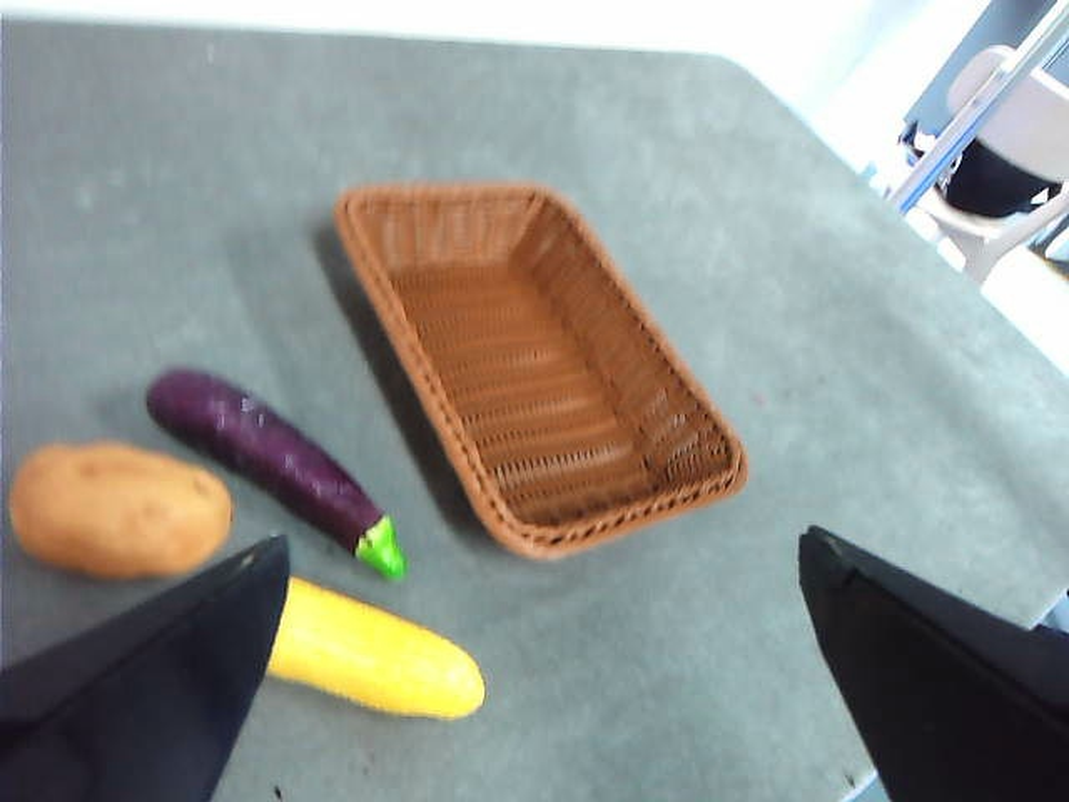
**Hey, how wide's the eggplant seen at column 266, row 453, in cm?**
3.6 centimeters.

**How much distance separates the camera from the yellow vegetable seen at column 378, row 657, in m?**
0.350 meters.

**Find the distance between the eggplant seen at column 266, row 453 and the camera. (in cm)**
40.0 centimeters.

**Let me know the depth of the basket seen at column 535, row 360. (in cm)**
56.3 centimeters.

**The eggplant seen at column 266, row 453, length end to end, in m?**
0.153 meters.

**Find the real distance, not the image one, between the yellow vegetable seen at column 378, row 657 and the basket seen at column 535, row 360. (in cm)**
26.9 centimeters.

